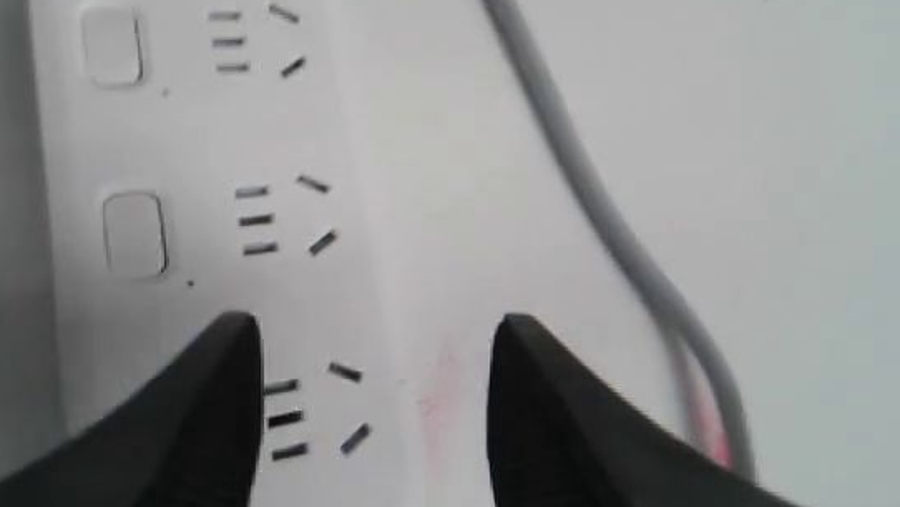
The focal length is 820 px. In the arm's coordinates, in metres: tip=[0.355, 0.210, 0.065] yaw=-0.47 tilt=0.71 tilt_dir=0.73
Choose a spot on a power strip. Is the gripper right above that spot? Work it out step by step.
Power strip: at (221, 120)
Going straight down, the gripper lands at: (284, 419)
Offset right in the picture ≈ -0.018 m
Offset up in the picture ≈ 0.064 m
Picture right, in the arm's axes = (cos(yaw), sin(yaw)) = (cos(-0.47), sin(-0.47)) = (0.892, -0.453)
Picture up, in the arm's axes = (-sin(yaw), cos(yaw)) = (0.453, 0.892)
Move = offset right × picture right + offset up × picture up = -0.018 × (0.892, -0.453) + 0.064 × (0.453, 0.892) = (0.013, 0.065) m
Goal = tip + move = (0.355, 0.210) + (0.013, 0.065) = (0.368, 0.275) m
Length of the move = √(0.013² + 0.065²) = 0.066 m
Lined up (within 0.02 m)? 0.066 ≥ 0.02, so no
